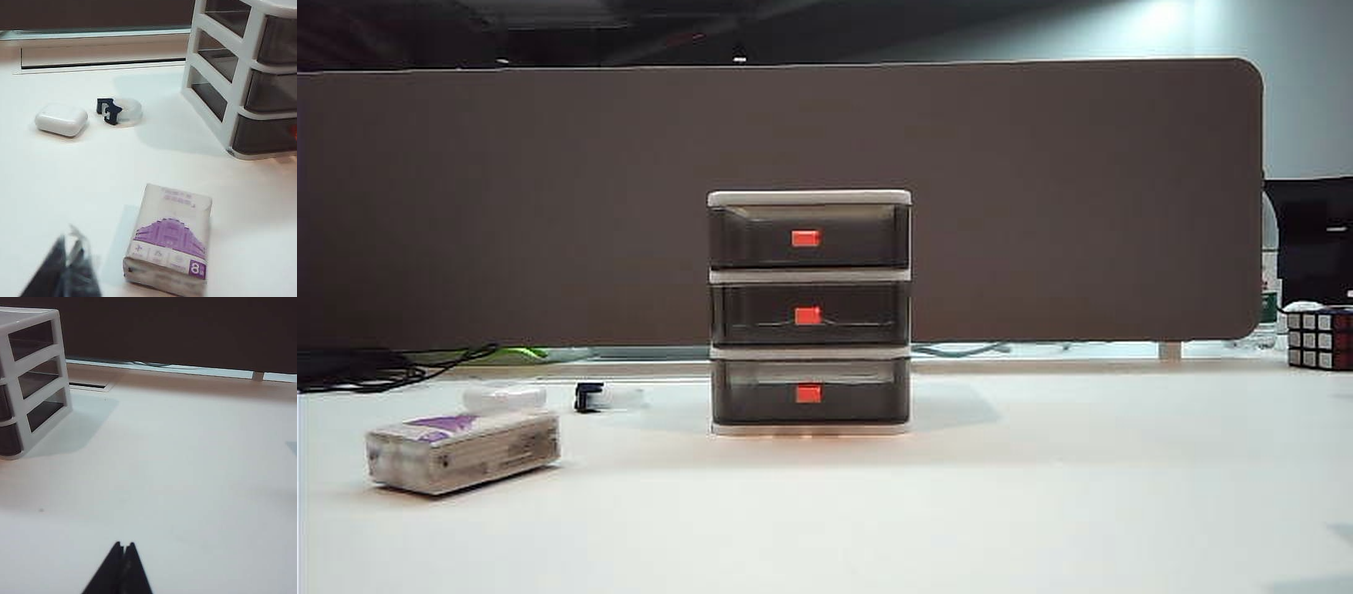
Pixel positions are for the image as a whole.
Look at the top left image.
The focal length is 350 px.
The off-center distance of the small white rounded case at (60, 119) from the gripper centerline is 41 mm left.
The separation between the fingertips and the dark clip at (119, 109) measures 325 mm.
The image puts the small white rounded case at (60, 119) at a depth of 388 mm.
